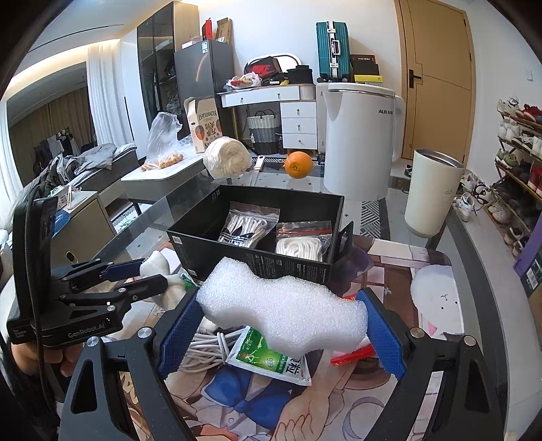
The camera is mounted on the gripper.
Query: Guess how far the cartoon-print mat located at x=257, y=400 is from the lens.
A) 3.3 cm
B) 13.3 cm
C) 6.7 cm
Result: B) 13.3 cm
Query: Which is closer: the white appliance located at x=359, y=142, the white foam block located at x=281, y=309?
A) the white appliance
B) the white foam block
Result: B) the white foam block
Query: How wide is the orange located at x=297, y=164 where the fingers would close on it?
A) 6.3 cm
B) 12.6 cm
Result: A) 6.3 cm
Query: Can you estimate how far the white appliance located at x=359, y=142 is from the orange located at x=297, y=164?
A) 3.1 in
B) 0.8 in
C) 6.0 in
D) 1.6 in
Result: C) 6.0 in
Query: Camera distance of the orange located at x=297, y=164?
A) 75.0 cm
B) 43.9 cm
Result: B) 43.9 cm
